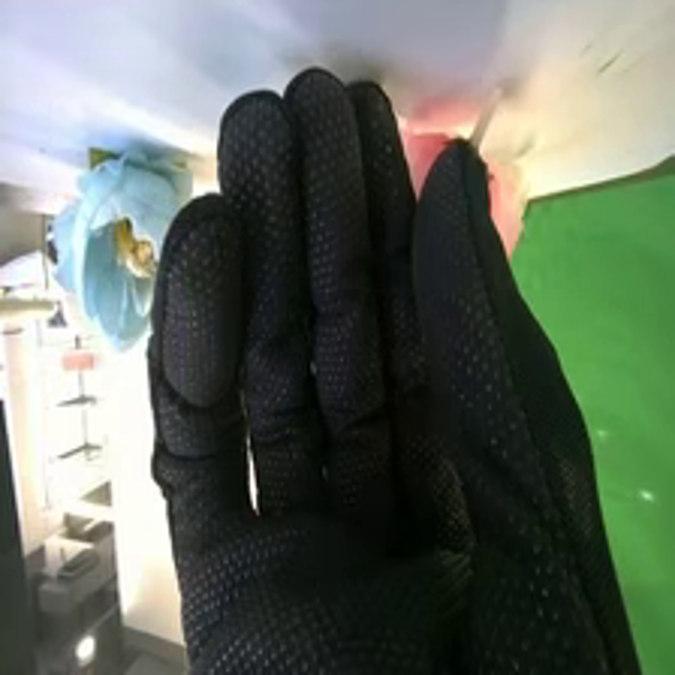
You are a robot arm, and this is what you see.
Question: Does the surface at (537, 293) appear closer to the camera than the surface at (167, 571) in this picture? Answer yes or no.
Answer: yes

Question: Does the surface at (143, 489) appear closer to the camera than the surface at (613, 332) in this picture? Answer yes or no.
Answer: no

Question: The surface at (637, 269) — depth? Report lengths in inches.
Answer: about 40.0 in

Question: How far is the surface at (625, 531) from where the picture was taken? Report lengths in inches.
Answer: about 42.8 in

